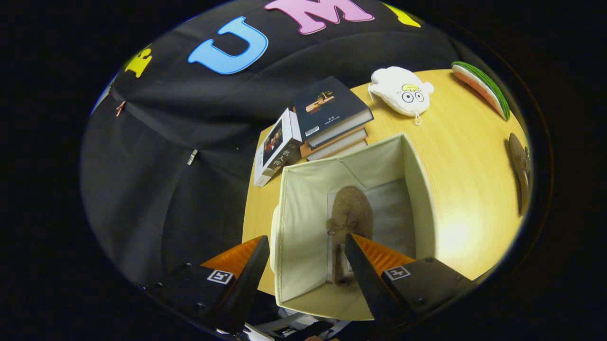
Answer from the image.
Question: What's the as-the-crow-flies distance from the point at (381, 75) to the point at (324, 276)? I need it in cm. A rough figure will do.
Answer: ~61 centimeters

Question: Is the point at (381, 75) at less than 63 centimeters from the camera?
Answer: Yes.

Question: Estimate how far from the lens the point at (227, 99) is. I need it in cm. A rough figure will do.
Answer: I'd estimate 61 centimeters.

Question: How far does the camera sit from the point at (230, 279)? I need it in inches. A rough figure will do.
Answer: Looks like 2 inches.

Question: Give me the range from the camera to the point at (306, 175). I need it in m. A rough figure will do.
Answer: Its depth is about 0.28 meters.

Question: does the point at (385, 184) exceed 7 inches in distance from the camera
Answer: Yes.

